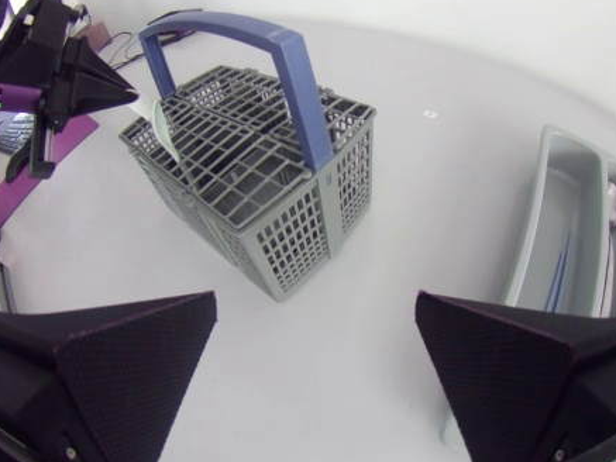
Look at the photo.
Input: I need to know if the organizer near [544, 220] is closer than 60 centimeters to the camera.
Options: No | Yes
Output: Yes
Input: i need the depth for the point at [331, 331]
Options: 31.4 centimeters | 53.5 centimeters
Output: 31.4 centimeters
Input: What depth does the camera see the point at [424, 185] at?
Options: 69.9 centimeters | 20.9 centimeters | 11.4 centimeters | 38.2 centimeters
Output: 38.2 centimeters
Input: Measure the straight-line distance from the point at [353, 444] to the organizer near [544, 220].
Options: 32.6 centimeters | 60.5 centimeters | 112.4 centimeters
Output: 32.6 centimeters
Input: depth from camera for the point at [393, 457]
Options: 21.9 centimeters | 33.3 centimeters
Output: 21.9 centimeters
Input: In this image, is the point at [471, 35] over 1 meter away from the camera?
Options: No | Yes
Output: No
